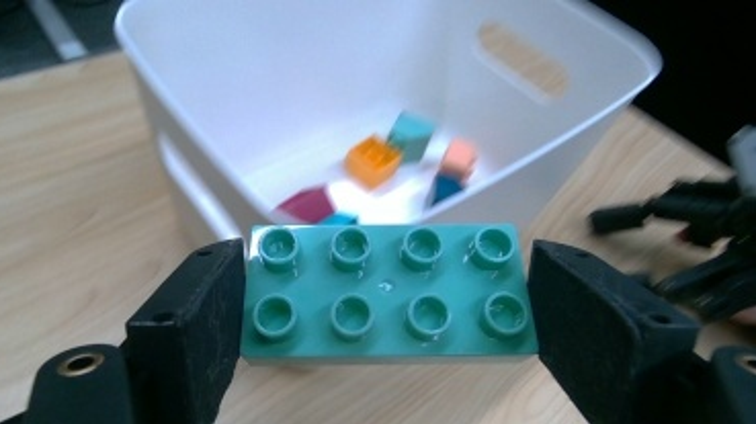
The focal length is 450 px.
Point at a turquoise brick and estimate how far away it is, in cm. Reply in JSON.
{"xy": [369, 293], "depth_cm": 9.4}
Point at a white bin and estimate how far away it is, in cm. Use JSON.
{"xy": [277, 78], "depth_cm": 30.5}
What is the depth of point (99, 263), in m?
0.291
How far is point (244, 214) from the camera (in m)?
0.164
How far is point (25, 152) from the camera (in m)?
0.333
